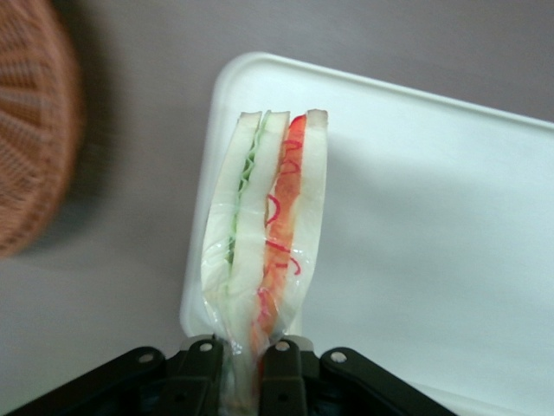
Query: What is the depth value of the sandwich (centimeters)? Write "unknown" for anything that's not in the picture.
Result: ~13.3 centimeters
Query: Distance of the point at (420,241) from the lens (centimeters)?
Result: ~27.0 centimeters
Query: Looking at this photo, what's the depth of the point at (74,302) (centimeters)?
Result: ~33.8 centimeters
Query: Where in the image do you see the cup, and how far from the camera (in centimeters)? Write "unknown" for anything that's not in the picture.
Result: unknown
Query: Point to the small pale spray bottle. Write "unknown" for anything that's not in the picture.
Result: unknown
